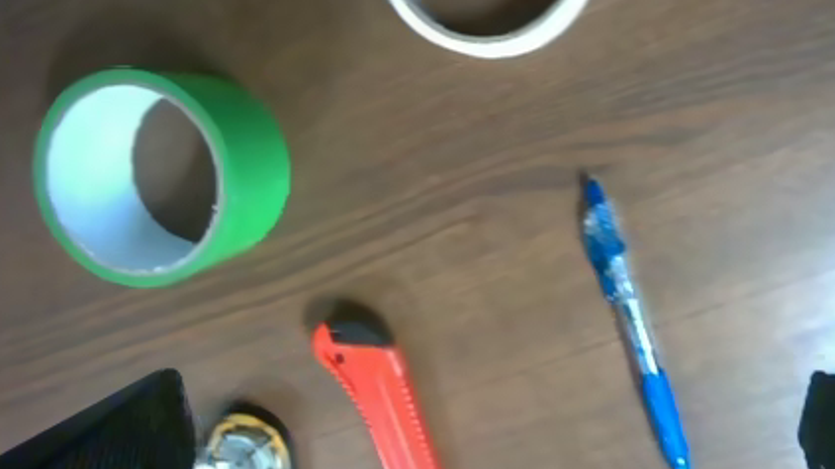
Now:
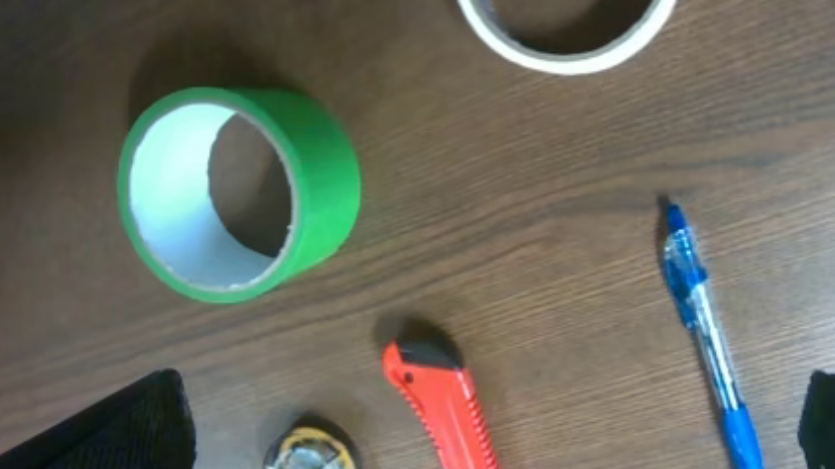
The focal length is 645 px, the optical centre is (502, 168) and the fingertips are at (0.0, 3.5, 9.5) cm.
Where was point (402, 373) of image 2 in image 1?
[333, 353]
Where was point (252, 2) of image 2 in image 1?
out of view
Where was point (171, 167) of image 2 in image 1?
[91, 151]
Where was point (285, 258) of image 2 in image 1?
[210, 241]
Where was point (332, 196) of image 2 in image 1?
[259, 179]
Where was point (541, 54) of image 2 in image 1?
[464, 37]
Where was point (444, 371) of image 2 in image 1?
[374, 350]
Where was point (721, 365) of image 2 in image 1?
[640, 334]
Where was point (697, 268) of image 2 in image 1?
[616, 242]
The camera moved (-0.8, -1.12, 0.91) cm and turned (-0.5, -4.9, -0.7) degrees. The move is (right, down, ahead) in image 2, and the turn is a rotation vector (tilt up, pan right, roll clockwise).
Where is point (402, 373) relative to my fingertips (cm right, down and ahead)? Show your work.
Match in image 1: (333, 353)
Lens distortion: small
Without the rotation = (333, 353) rotated by (0.5, 4.9, 0.7) degrees = (389, 342)
Parallax in y = 342 - 373 = -31 px
Pixels from centre = 342 - 168 = 174 px
Depth = (focal length * move down - pixels from centre * move ahead) / parallax = (645 * (-1.12) - 174 * 0.91) / (-31) = (-722.4 - 158.34) / (-31) = -880.74 / (-31) = 28.4 cm
Right of the camera = (x - centre x) * depth / focal length = (402 - 502) * 28.4 / 645 = -4.4 cm
Down from the camera = (y - centre y) * depth / focal length = (373 - 168) * 28.4 / 645 = 9.0 cm
From the fingertips = (right, down, depth) - fingertips = (-4.4, 9.0, 28.4) - (0.0, 3.5, 9.5) = (-4.4, 5.5, 18.9) cm
Would closing now pinch that exact spot? no
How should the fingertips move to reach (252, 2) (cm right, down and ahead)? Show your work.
Match in image 1: out of view, so can't triangulate
Depth: about 30.1 cm
Right of the camera = (x - centre x) * depth / focal length = (252 - 502) * 30.1 / 645 = -11.7 cm
Down from the camera = (y - centre y) * depth / focal length = (2 - 168) * 30.1 / 645 = -7.7 cm
From the fingertips = (right, down, depth) - fingertips = (-11.7, -7.7, 30.1) - (0.0, 3.5, 9.5) = (-11.7, -11.2, 20.6) cm
Would closing now pinch that exact spot? no
